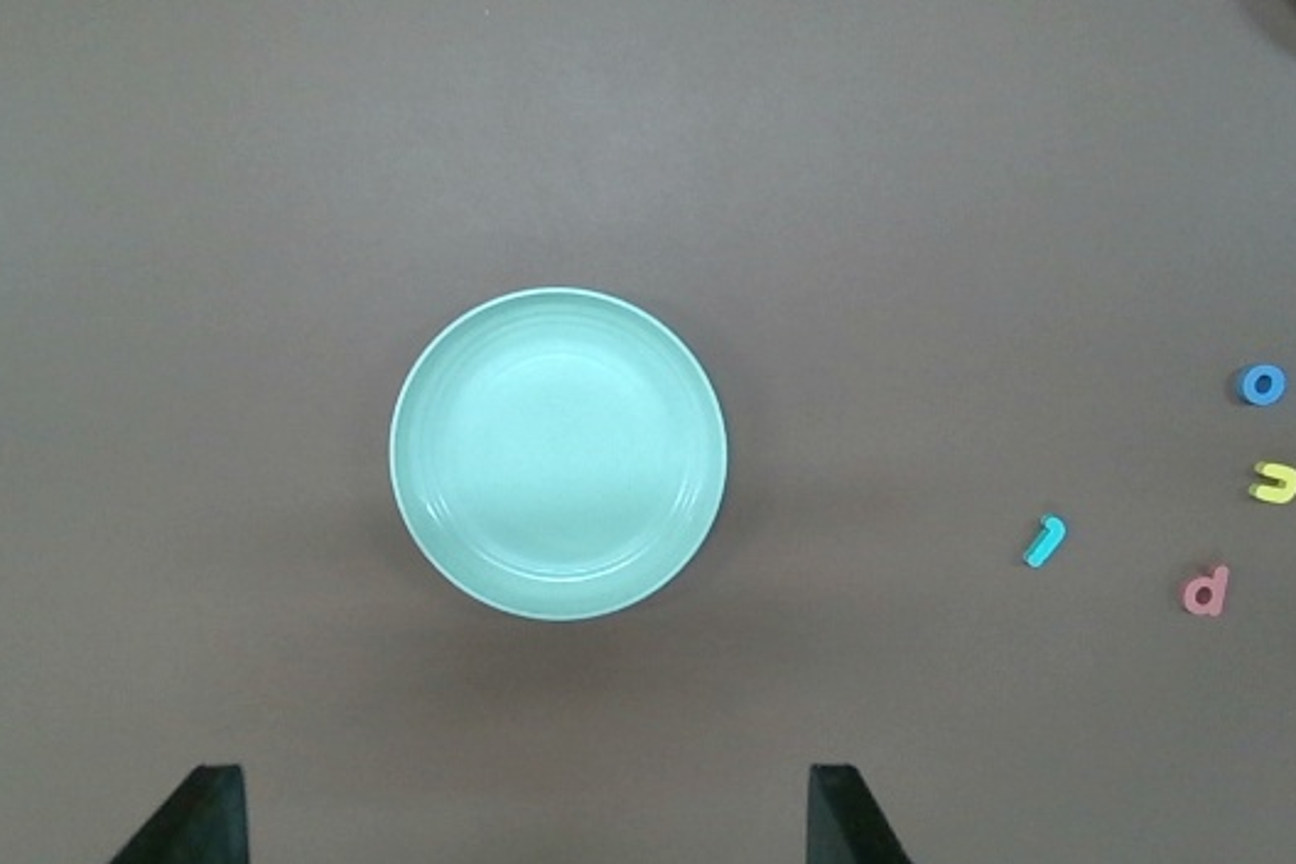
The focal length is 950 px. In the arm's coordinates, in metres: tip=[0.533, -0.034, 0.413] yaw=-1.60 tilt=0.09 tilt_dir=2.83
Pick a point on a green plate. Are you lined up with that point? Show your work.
Green plate: at (558, 428)
Spot straight below the gripper: (589, 411)
Offset right in the picture ≈ -0.019 m
Offset up in the picture ≈ -0.010 m
Picture right, in the arm's axes = (cos(yaw), sin(yaw)) = (cos(-1.60), sin(-1.60)) = (-0.029, -1.000)
Picture up, in the arm's axes = (-sin(yaw), cos(yaw)) = (1.000, -0.029)
Move = offset right × picture right + offset up × picture up = -0.019 × (-0.029, -1.000) + (-0.010) × (1.000, -0.029) = (-0.009, 0.019) m
Goal = tip + move = (0.533, -0.034) + (-0.009, 0.019) = (0.524, -0.015) m
Distance to move = √((-0.009)² + 0.019²) = 0.021 m
Lined up (within 0.02 m)? 0.021 ≥ 0.02, so no
